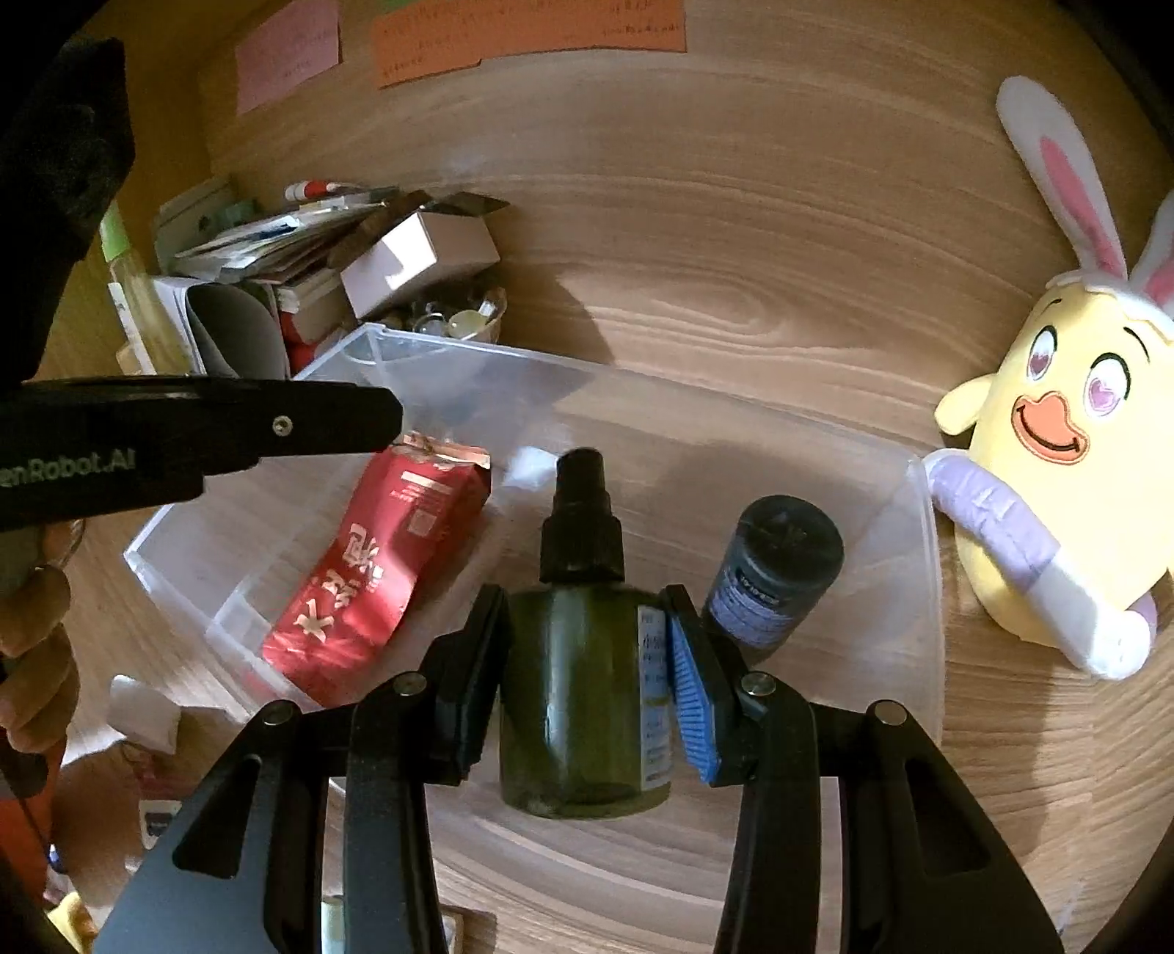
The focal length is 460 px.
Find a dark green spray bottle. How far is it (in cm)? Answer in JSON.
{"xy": [585, 687], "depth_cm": 8.7}
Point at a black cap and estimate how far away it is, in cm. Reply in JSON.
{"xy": [580, 531], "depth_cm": 11.2}
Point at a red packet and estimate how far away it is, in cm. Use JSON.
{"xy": [417, 501], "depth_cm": 18.7}
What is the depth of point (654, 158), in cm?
19.6
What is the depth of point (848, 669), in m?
0.154
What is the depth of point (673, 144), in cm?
18.7
